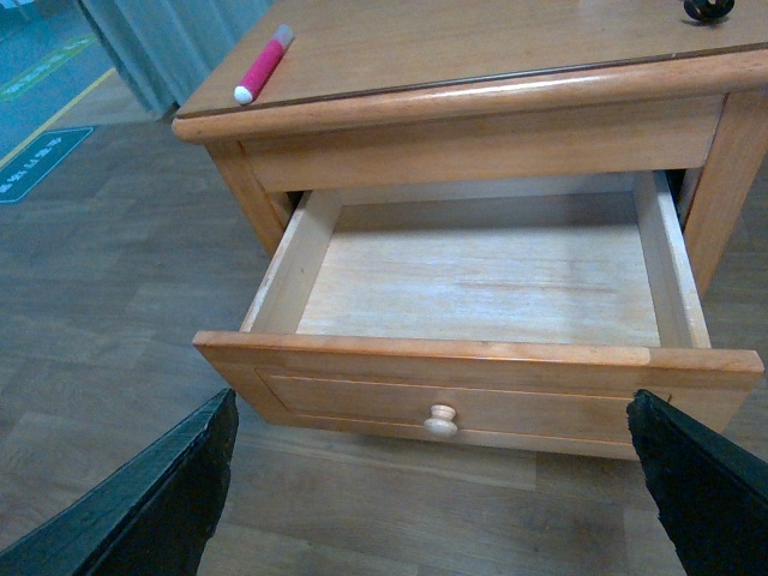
Is the drawer at (361, 389) still farther away than 400 millimeters along the line the tool tip is pointing? (yes/no) No
What's the horizontal offset of the drawer at (361, 389) from the tool tip in this view? I need it in mm. 26 millimeters to the left, approximately.
